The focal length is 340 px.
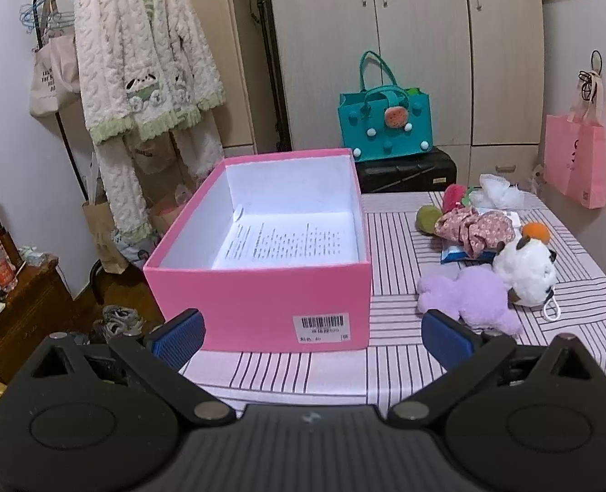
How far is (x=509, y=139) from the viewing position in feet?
3.76

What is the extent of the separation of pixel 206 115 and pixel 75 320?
34.93 inches

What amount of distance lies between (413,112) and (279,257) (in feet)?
2.50

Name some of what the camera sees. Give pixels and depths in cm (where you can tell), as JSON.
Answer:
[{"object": "orange ball", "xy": [536, 230], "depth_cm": 39.4}, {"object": "purple plush", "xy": [475, 292], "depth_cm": 31.8}, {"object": "striped table", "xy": [397, 361], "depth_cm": 30.4}, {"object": "wooden side table", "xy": [4, 317]}, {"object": "open pink box", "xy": [256, 302], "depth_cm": 28.9}, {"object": "white plush", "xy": [526, 271], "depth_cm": 29.9}]

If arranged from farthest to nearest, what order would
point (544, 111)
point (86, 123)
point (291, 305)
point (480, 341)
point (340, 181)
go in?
point (544, 111), point (86, 123), point (340, 181), point (291, 305), point (480, 341)

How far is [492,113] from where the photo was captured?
3.590ft

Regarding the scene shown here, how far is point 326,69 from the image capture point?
1.06m

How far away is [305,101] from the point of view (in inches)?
44.25

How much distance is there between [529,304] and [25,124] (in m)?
1.60

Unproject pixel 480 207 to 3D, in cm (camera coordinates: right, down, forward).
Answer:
(28.0, -5.9, 48.3)

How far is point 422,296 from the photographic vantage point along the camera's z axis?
0.34 metres

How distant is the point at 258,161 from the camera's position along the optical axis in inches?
20.19

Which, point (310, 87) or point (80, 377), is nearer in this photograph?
point (80, 377)

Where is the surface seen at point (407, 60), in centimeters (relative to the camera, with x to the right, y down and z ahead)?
(36.3, -64.4, 102.0)

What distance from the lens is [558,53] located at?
85.6 centimetres

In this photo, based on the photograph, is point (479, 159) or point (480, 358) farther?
point (479, 159)

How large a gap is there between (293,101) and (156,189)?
0.73 metres

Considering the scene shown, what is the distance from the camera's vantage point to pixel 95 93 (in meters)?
0.70
